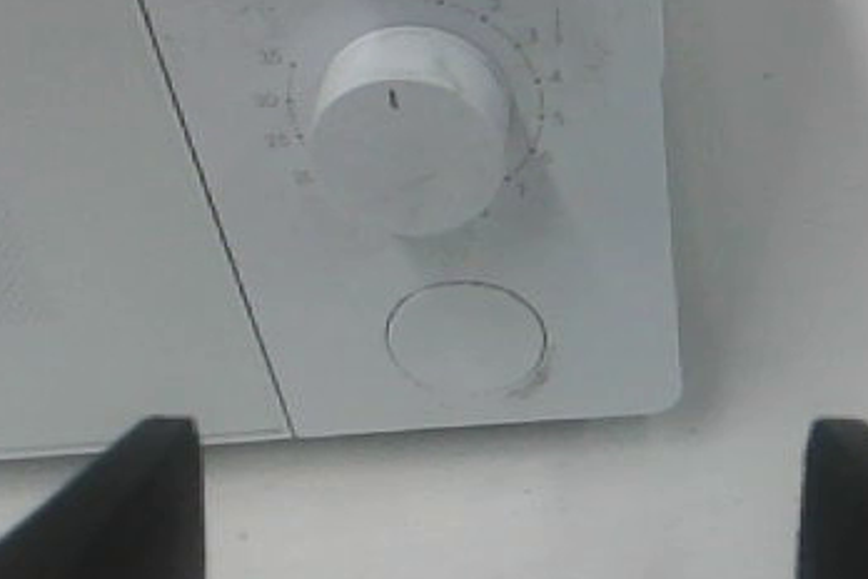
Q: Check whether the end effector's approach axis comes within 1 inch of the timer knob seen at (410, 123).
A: Yes
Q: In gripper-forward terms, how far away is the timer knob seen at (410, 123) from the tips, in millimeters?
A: Counting only the direction the gripper points, the timer knob seen at (410, 123) is ahead of the jaw tips by 108 millimeters.
